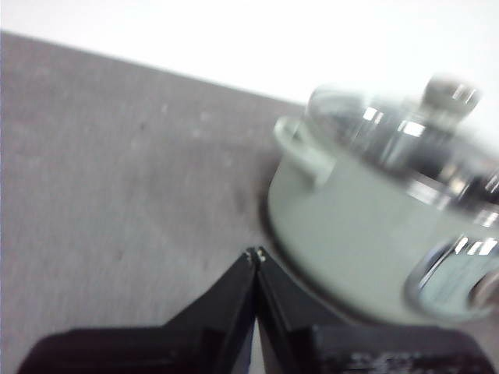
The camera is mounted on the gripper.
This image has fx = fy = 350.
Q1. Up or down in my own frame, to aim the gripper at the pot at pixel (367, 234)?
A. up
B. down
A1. B

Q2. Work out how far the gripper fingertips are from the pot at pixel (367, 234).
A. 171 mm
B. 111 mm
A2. A

